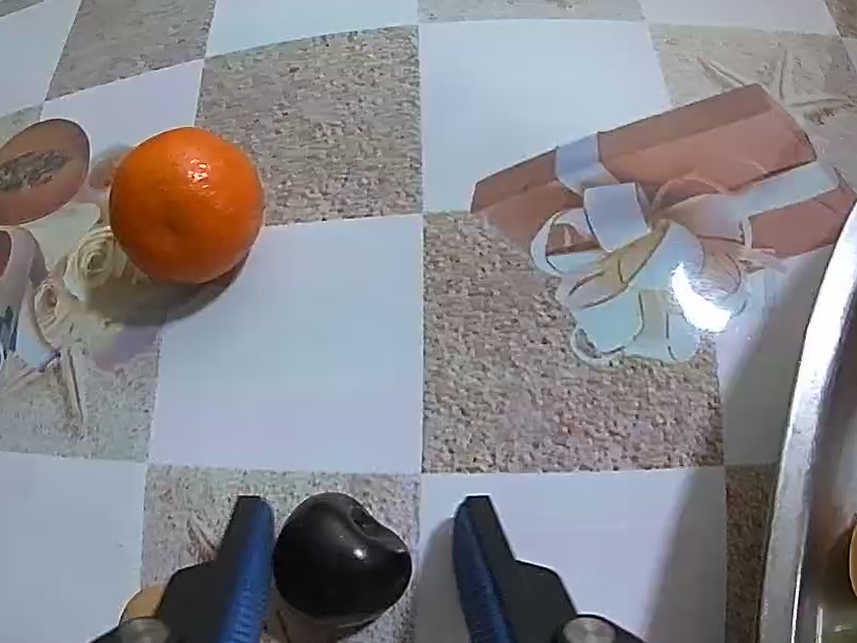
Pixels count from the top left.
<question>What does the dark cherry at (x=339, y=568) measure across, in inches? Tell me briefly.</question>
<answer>The dark cherry at (x=339, y=568) measures 1.0 inches across.</answer>
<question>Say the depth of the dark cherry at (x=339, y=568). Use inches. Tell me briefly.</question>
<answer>The dark cherry at (x=339, y=568) is at a depth of 4.5 inches.</answer>
